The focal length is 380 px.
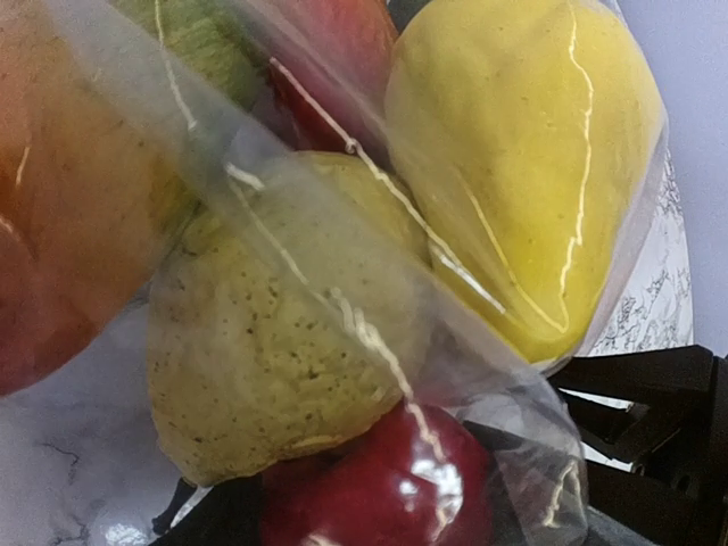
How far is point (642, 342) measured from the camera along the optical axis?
0.310 m

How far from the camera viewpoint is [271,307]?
0.245ft

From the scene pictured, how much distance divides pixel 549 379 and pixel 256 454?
0.319 feet

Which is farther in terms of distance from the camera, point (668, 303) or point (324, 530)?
point (668, 303)

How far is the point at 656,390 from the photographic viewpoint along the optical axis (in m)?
0.095

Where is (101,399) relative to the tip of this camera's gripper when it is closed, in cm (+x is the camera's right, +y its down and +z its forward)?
(-8.5, -1.6, 0.3)

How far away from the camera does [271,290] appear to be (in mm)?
75

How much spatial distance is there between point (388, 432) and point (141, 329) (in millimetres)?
82

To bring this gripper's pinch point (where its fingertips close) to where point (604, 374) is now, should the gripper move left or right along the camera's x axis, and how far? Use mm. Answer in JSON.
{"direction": "right", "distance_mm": 75}

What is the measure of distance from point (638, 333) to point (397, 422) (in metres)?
0.337

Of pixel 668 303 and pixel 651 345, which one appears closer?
pixel 651 345

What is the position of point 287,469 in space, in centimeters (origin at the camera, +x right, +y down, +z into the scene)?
(-1.9, 4.3, 7.9)

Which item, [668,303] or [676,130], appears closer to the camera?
[668,303]

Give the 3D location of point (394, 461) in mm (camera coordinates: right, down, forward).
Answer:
(5, 38, 76)

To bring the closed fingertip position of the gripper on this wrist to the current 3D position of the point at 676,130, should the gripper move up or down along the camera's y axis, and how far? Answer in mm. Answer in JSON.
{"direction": "up", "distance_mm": 296}

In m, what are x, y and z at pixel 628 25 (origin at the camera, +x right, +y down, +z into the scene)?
(0.438, -0.434, 0.450)

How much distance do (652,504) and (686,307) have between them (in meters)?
0.536

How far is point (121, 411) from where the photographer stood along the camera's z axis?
9.9cm

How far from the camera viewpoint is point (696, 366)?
0.091 m

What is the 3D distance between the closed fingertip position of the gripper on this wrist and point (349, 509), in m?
0.020

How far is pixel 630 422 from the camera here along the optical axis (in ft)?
0.375

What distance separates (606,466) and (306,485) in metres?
0.080

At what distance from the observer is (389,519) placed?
0.241 feet

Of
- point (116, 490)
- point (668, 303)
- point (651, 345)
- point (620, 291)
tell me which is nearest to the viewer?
point (116, 490)

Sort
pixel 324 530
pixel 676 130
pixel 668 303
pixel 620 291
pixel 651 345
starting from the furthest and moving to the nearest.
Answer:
pixel 676 130 → pixel 668 303 → pixel 651 345 → pixel 620 291 → pixel 324 530

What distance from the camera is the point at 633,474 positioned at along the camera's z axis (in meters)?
0.079
